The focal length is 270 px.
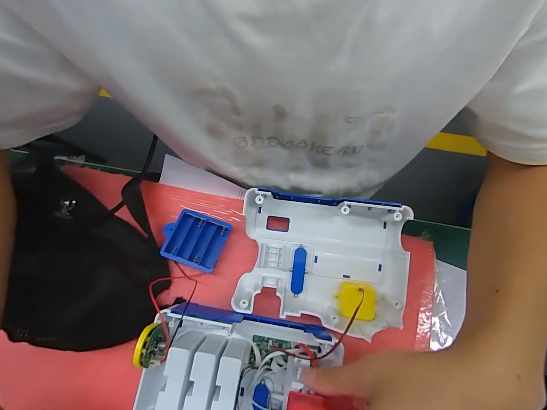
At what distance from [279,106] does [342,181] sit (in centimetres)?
15.5

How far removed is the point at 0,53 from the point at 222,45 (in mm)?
151

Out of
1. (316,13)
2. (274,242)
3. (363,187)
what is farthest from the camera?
(363,187)

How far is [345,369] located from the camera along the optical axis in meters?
0.199

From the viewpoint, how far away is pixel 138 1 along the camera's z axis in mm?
167

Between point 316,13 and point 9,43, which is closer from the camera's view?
point 316,13

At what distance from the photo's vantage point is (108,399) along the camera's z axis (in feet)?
0.964

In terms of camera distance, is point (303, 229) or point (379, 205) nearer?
point (379, 205)

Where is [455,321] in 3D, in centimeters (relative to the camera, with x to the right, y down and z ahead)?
(21.4, 13.6, 31.3)

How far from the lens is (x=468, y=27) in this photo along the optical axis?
17.2 centimetres

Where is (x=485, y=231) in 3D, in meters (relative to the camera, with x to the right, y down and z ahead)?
(0.181, 0.023, 0.227)

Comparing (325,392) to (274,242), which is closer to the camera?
(325,392)

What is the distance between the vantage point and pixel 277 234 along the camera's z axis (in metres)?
0.331

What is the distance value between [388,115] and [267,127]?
11.9 centimetres

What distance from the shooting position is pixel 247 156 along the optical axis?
0.324 metres

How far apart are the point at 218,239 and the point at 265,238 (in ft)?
0.195

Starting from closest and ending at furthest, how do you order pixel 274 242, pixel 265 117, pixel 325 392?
pixel 325 392
pixel 265 117
pixel 274 242

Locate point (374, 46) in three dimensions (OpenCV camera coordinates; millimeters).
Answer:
(69, -109, 180)

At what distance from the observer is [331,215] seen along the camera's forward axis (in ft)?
1.072

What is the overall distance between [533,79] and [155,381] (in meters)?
0.416

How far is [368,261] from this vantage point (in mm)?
318

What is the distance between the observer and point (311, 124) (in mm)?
265

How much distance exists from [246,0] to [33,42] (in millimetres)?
157
